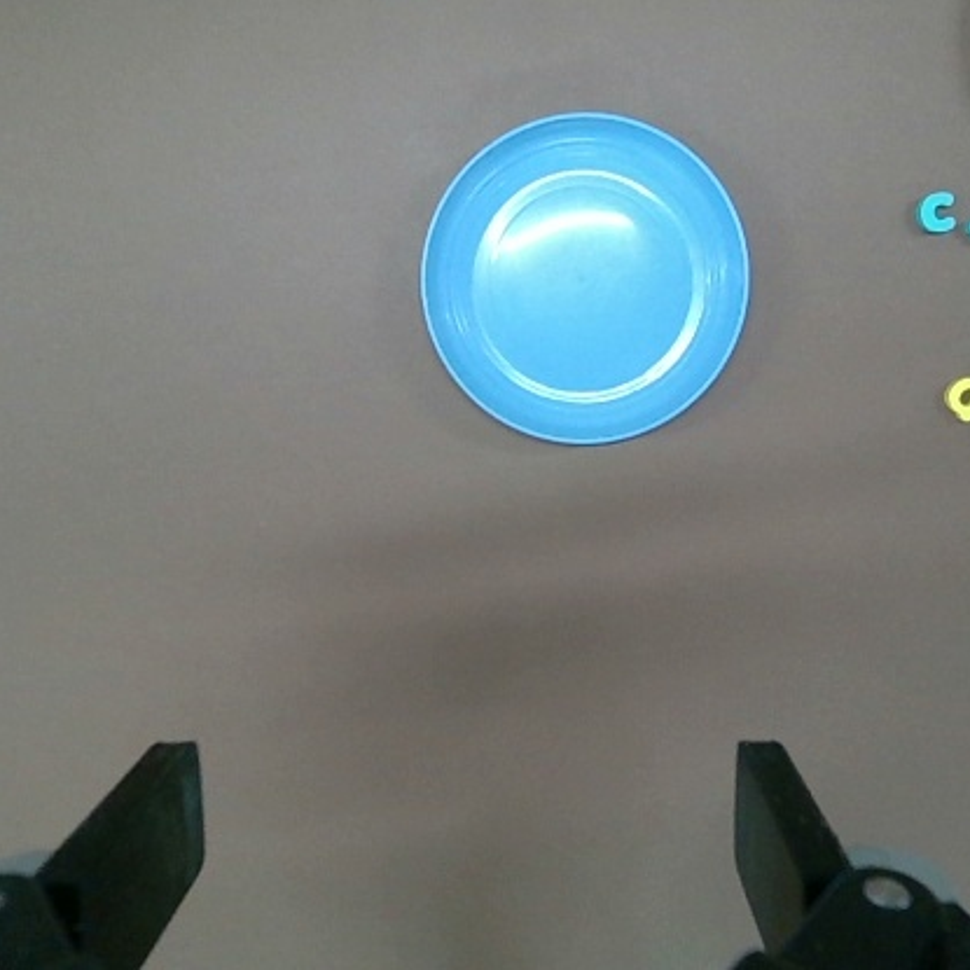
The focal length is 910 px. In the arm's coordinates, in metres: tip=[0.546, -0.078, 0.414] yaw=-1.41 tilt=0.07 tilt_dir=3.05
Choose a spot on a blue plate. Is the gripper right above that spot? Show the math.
Blue plate: at (585, 258)
Spot straight below the gripper: (522, 421)
Error right in the image ≈ 0.041 m
Error up in the image ≈ 0.099 m
Image right, in the arm's axes = (cos(yaw), sin(yaw)) = (cos(-1.41), sin(-1.41)) = (0.160, -0.987)
Image up, in the arm's axes = (-sin(yaw), cos(yaw)) = (0.987, 0.160)
Move = error right · image right + error up · image up = 0.041 · (0.160, -0.987) + 0.099 · (0.987, 0.160) = (0.104, -0.025) m
Goal = tip + move = (0.546, -0.078) + (0.104, -0.025) = (0.650, -0.103) m
Distance to move = √(0.104² + (-0.025)²) = 0.107 m
Lined up (within 0.02 m)? 0.107 ≥ 0.02, so no
